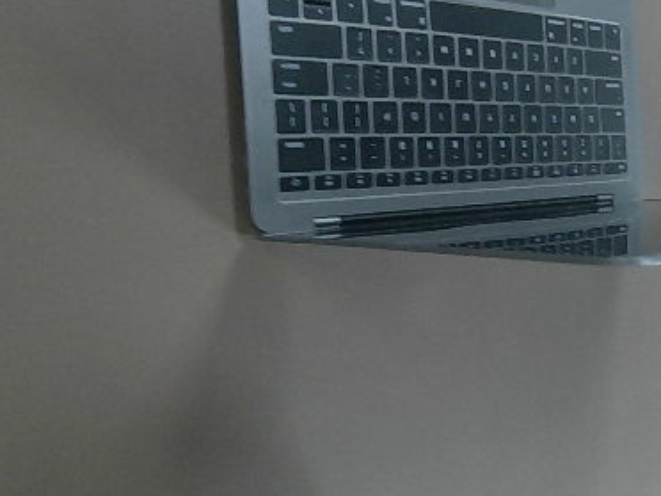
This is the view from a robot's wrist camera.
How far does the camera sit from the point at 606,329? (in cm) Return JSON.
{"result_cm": 55.2}
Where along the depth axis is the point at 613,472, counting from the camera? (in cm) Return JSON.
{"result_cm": 55.7}
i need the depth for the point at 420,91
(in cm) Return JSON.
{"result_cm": 44.2}
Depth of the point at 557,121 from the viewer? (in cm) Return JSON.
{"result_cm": 50.8}
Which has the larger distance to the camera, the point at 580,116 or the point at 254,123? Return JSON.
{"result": "point at 580,116"}
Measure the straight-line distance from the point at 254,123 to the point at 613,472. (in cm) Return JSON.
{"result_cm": 35.7}
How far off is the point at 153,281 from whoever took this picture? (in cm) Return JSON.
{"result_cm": 36.6}
